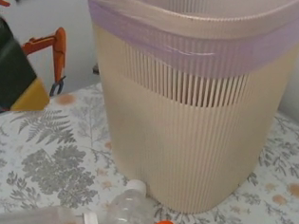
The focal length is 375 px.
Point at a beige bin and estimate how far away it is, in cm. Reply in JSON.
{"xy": [201, 110], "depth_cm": 40.7}
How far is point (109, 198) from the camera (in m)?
0.567
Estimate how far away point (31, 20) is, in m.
0.736
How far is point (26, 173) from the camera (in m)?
0.611
